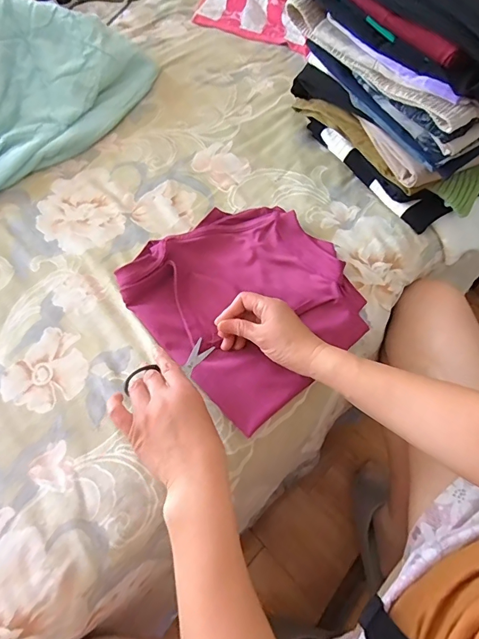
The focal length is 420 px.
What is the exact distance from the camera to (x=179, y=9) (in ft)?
3.08

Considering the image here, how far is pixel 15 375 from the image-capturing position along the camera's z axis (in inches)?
22.03

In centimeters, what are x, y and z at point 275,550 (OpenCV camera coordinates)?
(7.2, 44.7, 84.8)

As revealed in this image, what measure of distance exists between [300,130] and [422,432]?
547 millimetres

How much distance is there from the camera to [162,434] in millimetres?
406

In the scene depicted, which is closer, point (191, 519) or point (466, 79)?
point (191, 519)

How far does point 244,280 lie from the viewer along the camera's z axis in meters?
0.59

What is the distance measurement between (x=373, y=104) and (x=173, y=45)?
54.7 centimetres

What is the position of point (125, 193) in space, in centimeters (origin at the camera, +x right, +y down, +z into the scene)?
(-18.6, -20.7, 68.3)

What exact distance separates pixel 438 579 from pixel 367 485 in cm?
40.7

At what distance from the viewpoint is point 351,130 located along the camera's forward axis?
0.62 m

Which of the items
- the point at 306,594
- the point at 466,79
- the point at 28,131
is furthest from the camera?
the point at 306,594

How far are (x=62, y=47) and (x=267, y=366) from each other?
2.258 ft

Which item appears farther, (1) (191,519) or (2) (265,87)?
(2) (265,87)

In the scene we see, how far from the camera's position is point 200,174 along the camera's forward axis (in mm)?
694

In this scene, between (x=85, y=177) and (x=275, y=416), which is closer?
(x=275, y=416)

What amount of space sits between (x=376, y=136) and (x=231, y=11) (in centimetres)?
57.9

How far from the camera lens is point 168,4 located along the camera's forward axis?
949 millimetres

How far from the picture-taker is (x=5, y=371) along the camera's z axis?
565 mm

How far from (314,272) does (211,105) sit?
1.380ft

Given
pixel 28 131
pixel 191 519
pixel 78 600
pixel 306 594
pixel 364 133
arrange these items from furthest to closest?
pixel 306 594, pixel 28 131, pixel 364 133, pixel 78 600, pixel 191 519

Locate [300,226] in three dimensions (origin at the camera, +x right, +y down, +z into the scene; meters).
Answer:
(0.090, -0.137, 0.602)

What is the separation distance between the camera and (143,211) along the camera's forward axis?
66.5cm
